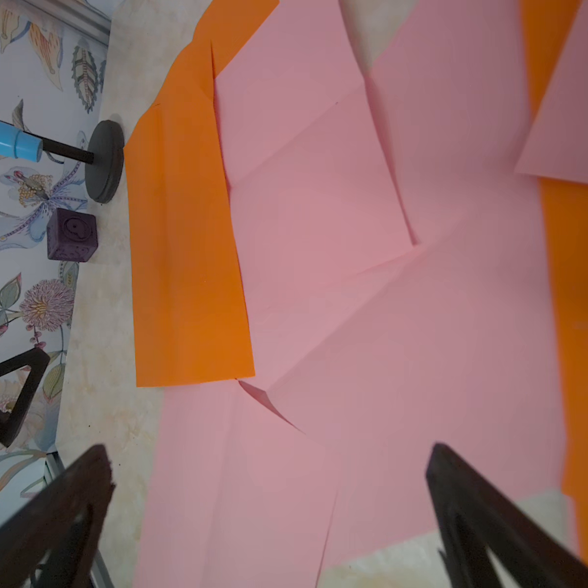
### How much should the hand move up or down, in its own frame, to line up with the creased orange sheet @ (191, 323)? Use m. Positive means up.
-0.084

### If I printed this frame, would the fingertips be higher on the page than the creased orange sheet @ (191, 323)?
no

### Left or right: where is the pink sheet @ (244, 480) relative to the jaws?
left

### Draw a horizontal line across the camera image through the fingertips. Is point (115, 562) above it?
no

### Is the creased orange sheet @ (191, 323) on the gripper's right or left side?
left

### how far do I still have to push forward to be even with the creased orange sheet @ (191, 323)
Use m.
0.200

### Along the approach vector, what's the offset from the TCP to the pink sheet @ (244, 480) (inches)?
4.0

